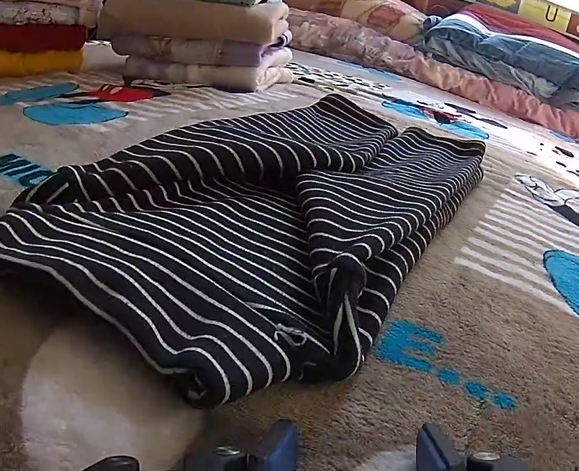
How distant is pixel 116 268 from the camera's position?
18.9 cm

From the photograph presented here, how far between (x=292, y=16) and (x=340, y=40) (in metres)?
0.195

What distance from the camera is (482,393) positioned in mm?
180

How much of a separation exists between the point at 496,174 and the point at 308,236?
342 millimetres

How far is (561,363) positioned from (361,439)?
4.59 inches

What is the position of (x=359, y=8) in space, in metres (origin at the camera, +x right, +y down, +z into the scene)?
(0.199, -0.730, 1.456)

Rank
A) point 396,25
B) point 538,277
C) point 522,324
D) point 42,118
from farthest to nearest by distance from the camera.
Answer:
1. point 396,25
2. point 42,118
3. point 538,277
4. point 522,324

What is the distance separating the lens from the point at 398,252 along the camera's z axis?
24.4cm

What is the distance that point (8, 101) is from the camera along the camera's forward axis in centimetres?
47.5

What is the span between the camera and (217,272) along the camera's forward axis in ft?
0.684

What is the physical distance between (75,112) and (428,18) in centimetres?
125.7

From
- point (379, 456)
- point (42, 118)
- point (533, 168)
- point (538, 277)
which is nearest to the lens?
point (379, 456)

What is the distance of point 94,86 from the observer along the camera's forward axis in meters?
0.568

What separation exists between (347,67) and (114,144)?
0.980 metres

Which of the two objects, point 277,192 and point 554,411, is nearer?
point 554,411

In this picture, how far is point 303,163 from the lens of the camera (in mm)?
319

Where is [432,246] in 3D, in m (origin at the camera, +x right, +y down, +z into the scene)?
(0.087, 0.006, 0.295)

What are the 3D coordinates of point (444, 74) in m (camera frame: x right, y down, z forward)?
(0.410, -0.455, 1.272)

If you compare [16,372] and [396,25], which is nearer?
[16,372]

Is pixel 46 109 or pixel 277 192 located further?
pixel 46 109

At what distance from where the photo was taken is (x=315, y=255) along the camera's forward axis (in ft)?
0.727

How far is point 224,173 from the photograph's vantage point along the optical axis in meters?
0.296

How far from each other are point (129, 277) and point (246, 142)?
0.492 ft
